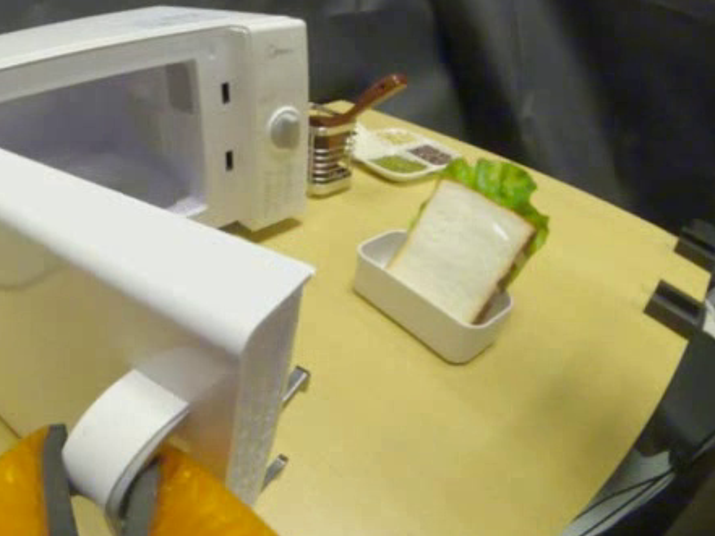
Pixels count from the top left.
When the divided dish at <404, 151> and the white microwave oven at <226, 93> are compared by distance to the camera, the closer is the white microwave oven.
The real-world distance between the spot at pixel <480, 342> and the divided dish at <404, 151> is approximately 46.5 cm.
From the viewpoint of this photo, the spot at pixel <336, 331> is 48.5 cm away.
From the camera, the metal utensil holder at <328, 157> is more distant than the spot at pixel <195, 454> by 54.7 cm.
